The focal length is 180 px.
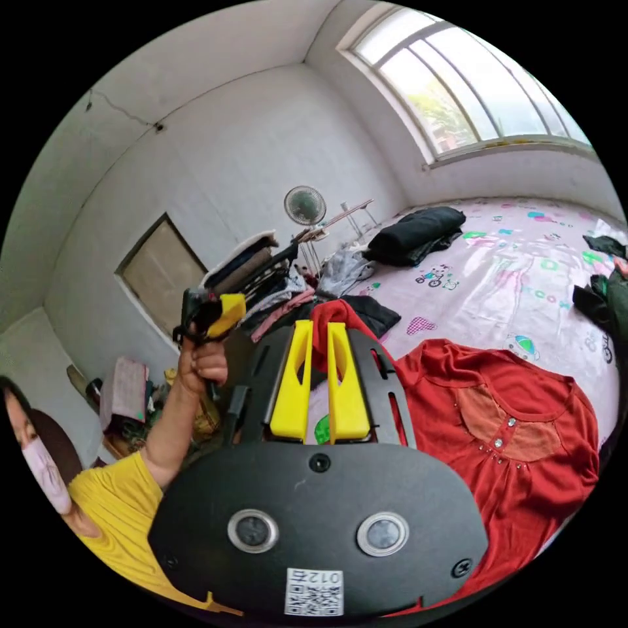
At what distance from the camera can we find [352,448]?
4.7 cm

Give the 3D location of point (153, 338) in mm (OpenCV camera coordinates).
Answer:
(-2152, 248, 1883)

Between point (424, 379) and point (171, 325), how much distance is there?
261.9 centimetres

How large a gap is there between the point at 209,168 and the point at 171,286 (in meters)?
1.429

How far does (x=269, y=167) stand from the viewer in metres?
1.598

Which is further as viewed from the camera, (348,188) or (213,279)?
(348,188)

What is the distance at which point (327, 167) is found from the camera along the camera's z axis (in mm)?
1749

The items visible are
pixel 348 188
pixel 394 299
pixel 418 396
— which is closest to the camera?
pixel 418 396

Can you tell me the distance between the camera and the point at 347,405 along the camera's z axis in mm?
68

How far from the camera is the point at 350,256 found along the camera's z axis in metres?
1.276

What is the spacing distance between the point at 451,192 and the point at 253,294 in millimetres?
2373

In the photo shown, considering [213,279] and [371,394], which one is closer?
[371,394]

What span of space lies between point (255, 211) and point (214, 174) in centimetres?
67.6

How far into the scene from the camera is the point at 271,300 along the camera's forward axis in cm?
92.3

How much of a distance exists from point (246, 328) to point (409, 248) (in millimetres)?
1013

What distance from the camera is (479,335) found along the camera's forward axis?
1.373ft

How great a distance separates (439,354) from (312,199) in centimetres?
108.2

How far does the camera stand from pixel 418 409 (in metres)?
0.380

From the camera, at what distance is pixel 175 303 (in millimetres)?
1875

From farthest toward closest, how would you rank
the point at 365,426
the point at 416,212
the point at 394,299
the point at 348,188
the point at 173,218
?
the point at 348,188, the point at 173,218, the point at 416,212, the point at 394,299, the point at 365,426

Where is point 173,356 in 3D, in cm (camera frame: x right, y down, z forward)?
(-193.0, 49.4, 204.0)

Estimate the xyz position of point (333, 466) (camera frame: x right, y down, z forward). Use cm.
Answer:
(0.6, 4.2, 4.3)

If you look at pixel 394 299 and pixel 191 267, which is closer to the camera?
pixel 394 299
